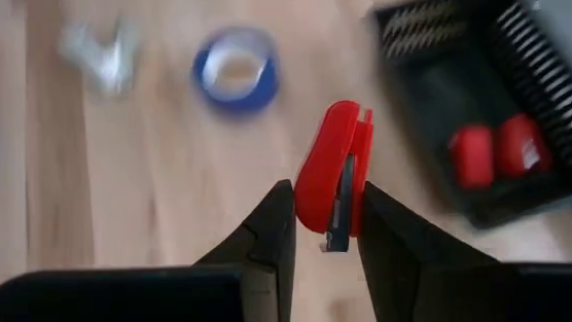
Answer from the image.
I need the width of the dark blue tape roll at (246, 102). 2.4 in.
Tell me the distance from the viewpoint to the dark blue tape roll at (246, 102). 9.3 in.
